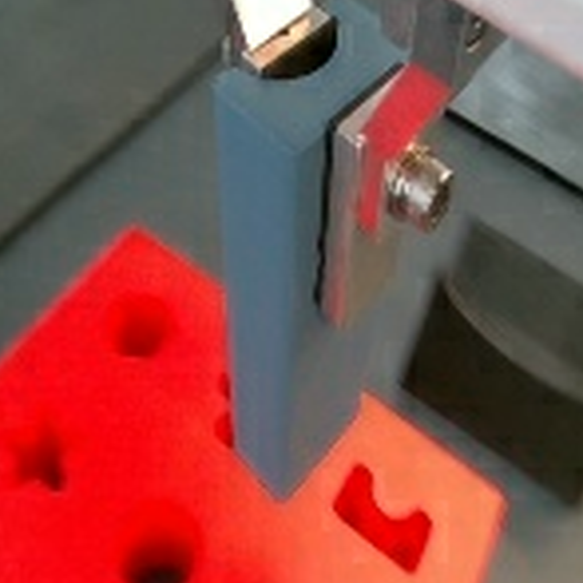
The distance between the lens and pixel [132, 311] is 13.0 in.
Between pixel [271, 370] and pixel [192, 343], the one more in the foreground is pixel [271, 370].
The estimated depth of pixel [33, 271] from the camera is 15.4 in.
Pixel [156, 172] has a depth from the camera of 18.1 in.
The z-distance from the camera to pixel [565, 176] is 20.6 in.
The real-world distance between pixel [192, 343] and pixel [156, 172] is approximately 6.9 in.
